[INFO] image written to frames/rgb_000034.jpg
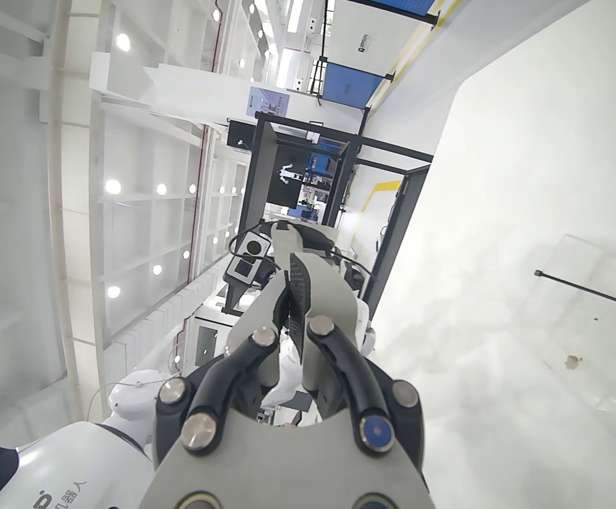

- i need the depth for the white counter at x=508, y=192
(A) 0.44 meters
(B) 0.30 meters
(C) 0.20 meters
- B
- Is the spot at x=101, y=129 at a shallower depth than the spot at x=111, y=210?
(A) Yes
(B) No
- A
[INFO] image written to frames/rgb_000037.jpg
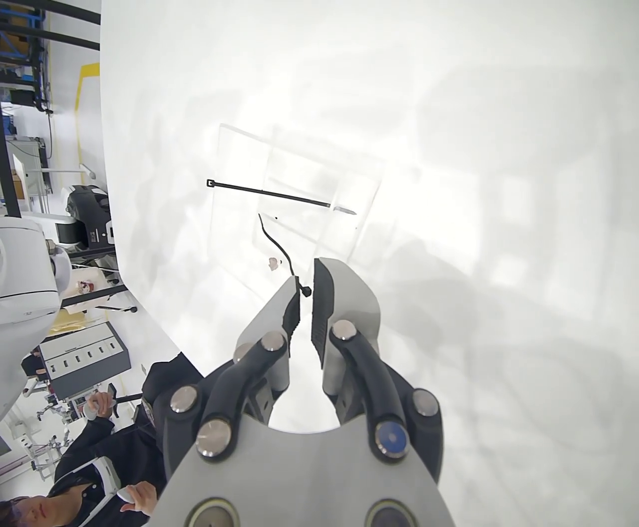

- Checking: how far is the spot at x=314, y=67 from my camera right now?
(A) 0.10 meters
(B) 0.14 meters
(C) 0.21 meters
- B
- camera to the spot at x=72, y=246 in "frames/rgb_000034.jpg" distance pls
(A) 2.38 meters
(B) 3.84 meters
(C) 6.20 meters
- A
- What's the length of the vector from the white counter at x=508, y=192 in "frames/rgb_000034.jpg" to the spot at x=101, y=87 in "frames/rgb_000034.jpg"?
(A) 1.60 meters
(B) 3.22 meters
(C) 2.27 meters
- B
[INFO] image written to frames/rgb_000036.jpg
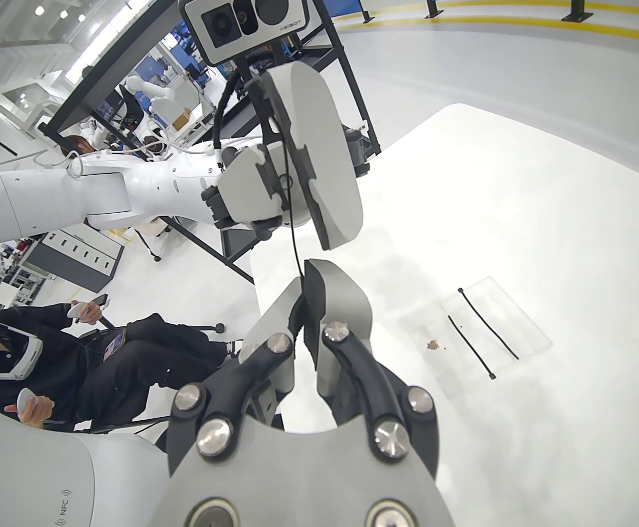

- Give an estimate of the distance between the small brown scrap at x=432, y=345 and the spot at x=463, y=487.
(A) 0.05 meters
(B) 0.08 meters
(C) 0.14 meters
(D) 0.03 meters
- C
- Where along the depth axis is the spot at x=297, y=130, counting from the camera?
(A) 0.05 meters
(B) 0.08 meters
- B
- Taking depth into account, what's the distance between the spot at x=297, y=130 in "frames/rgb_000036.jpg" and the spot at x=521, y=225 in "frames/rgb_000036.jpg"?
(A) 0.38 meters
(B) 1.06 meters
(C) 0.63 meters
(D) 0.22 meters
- A
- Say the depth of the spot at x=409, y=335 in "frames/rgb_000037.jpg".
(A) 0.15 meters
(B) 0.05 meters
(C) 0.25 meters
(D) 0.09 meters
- A
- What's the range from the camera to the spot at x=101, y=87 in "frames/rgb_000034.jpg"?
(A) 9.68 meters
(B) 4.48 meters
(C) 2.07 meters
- C
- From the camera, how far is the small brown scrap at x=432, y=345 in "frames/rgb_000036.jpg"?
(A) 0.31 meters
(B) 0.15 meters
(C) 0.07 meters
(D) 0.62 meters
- A
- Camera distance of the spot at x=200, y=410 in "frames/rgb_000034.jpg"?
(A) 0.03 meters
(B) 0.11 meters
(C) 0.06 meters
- C
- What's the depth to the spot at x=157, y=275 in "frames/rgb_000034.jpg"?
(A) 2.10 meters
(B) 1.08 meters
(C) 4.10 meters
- C
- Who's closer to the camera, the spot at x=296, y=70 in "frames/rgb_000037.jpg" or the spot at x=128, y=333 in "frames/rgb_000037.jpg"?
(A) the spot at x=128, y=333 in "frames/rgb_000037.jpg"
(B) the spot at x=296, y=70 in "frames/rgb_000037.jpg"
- B
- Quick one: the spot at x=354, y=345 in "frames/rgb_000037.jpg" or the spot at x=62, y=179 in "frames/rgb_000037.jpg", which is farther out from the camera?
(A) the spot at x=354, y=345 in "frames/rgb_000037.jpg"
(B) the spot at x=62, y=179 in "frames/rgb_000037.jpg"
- B
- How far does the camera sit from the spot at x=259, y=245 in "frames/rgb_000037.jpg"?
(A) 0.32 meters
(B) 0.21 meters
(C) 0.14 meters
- B
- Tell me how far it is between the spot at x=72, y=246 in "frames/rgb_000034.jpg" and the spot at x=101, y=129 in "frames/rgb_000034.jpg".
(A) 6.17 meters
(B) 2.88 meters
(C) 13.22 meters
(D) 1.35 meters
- D
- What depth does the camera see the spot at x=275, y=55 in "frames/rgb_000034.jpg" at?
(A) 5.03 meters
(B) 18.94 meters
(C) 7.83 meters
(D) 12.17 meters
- A
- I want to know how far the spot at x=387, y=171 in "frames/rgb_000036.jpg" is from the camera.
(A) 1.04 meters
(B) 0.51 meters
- B
